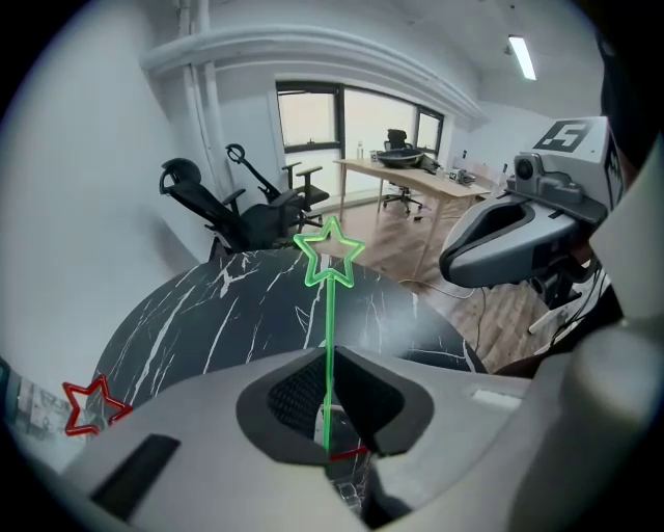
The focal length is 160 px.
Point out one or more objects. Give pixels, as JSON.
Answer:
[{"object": "star stick", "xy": [330, 313]}]

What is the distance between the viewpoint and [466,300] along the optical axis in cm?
105.7

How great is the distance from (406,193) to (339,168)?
1131 mm

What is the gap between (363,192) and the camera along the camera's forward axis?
2.56 meters

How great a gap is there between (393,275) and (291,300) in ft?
4.00

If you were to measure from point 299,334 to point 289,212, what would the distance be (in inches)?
43.63

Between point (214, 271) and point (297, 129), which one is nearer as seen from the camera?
point (214, 271)

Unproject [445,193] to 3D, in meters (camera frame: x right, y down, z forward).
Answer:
(0.635, -0.411, 0.701)

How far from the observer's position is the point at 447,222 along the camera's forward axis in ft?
6.46

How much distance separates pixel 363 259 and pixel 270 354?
1372 millimetres

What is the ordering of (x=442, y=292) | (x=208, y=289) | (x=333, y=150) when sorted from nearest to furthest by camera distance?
(x=208, y=289), (x=442, y=292), (x=333, y=150)

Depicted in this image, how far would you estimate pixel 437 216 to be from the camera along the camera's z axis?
2.790 ft

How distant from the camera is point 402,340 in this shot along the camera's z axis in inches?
7.98

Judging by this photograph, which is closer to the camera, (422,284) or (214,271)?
(214,271)

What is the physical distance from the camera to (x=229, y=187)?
1.37m

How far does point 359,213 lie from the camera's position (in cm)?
217.2

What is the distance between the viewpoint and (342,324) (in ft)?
0.75

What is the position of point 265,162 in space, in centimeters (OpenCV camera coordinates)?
(-74.4, -121.4, 152.1)
